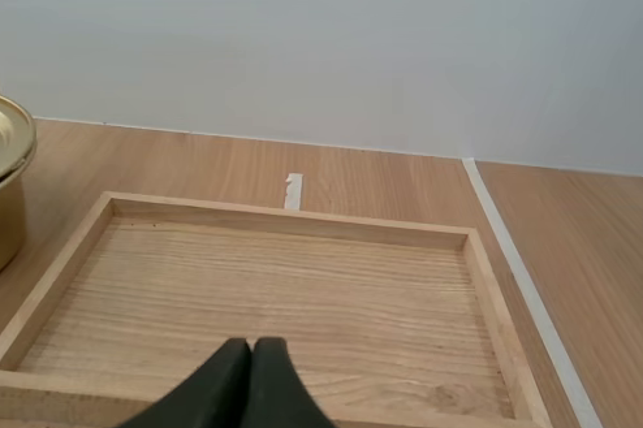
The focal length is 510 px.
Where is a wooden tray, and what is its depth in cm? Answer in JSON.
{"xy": [391, 315], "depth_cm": 29.9}
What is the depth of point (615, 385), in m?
0.280
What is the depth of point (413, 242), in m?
0.352
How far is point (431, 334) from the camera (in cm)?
28.9
